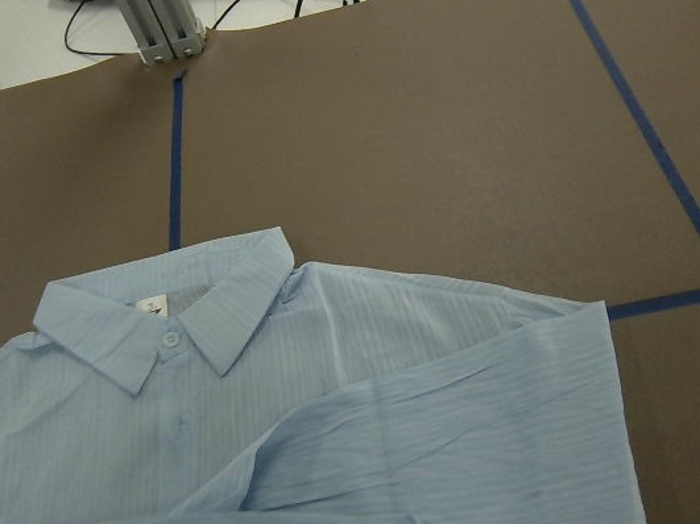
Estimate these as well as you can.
[INFO] measured depth of pixel column 614, row 78: 53 cm
[INFO] depth reading for pixel column 306, row 254: 49 cm
[INFO] pixel column 588, row 390 camera depth: 39 cm
[INFO] real distance pixel column 614, row 78 to pixel column 153, row 443: 47 cm
[INFO] camera depth of pixel column 620, row 446: 37 cm
[INFO] depth of pixel column 153, row 443: 42 cm
